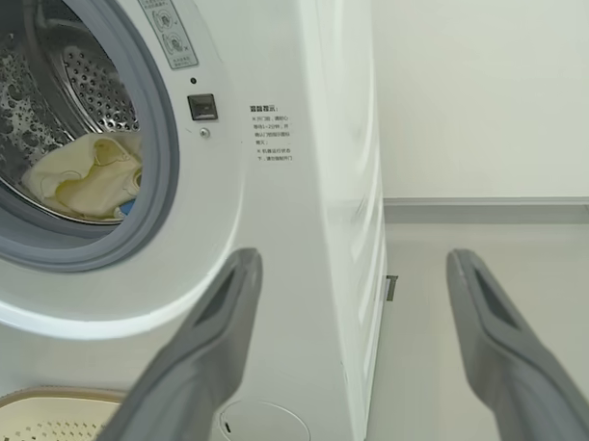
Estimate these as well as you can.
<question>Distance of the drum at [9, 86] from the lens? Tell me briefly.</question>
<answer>About 0.789m from the camera.</answer>
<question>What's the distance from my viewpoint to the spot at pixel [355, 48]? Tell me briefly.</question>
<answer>Estimated at 0.585m.</answer>
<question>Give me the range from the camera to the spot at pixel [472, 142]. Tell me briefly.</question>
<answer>Looks like 1.014m.</answer>
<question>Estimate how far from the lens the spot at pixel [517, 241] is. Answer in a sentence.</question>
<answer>I'd estimate 1.060m.</answer>
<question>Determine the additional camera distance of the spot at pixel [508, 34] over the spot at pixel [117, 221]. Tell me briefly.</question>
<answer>by 0.303m</answer>
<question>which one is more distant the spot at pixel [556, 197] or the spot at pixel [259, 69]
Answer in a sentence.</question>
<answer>I'd go with the spot at pixel [556, 197].</answer>
